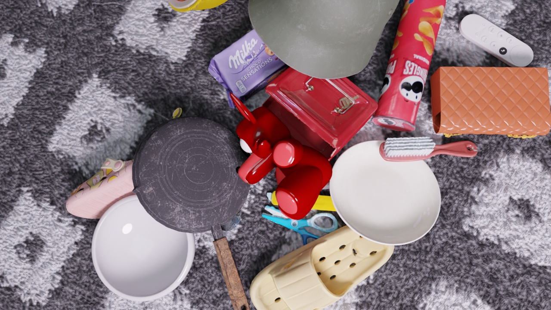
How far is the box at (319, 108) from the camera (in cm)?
67.7
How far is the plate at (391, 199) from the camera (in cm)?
65.4
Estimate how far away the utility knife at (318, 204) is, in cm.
69.3
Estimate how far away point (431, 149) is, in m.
0.65
